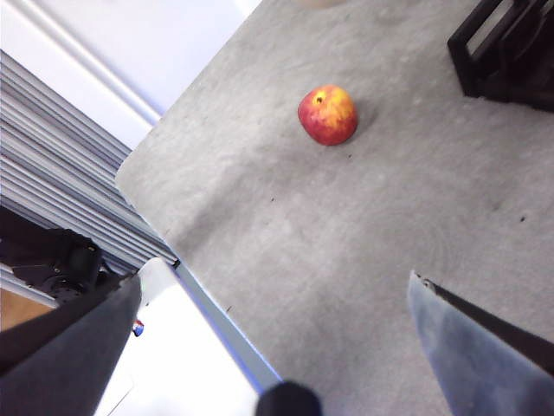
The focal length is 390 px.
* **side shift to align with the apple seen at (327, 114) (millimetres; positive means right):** +55
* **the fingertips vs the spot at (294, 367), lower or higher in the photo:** higher
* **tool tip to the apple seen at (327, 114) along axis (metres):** 0.37
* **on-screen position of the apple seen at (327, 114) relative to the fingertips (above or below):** above
